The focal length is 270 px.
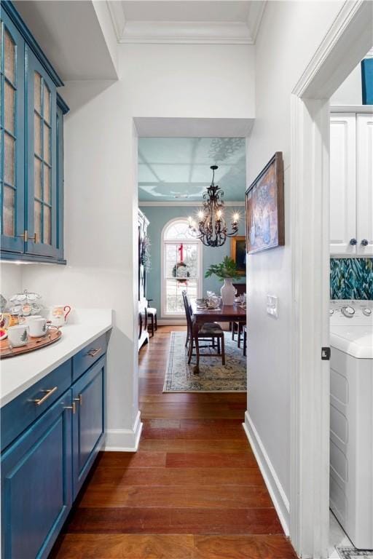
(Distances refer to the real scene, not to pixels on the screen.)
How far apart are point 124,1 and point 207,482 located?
324 centimetres

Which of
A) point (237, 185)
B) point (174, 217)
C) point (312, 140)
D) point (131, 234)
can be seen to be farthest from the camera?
point (174, 217)

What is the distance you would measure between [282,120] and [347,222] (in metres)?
0.76

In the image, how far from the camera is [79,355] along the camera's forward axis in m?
1.49

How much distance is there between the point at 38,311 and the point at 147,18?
88.0 inches

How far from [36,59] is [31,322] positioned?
146 cm

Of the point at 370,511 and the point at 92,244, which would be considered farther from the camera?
the point at 92,244

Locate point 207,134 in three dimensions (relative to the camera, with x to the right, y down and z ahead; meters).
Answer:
(0.18, -1.23, 2.33)

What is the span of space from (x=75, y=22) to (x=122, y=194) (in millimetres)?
972

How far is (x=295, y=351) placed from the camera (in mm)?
1312

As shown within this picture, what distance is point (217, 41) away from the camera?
206cm

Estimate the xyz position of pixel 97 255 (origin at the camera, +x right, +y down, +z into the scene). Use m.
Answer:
(-0.67, -0.18, 2.06)

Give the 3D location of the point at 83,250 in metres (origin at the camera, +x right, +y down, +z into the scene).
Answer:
(-0.78, -0.22, 2.07)

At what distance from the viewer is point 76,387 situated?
57.7 inches

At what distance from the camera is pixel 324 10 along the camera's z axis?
1.04m

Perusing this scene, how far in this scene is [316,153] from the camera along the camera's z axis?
126 centimetres

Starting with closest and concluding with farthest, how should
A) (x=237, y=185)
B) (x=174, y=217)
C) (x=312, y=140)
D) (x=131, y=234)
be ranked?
(x=312, y=140) < (x=131, y=234) < (x=237, y=185) < (x=174, y=217)

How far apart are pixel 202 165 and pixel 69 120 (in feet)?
9.73

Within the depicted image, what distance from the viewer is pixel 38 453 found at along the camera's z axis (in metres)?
1.07

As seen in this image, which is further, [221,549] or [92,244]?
[92,244]

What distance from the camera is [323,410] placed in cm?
128

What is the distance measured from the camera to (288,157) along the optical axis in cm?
141

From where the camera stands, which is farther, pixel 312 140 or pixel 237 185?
pixel 237 185
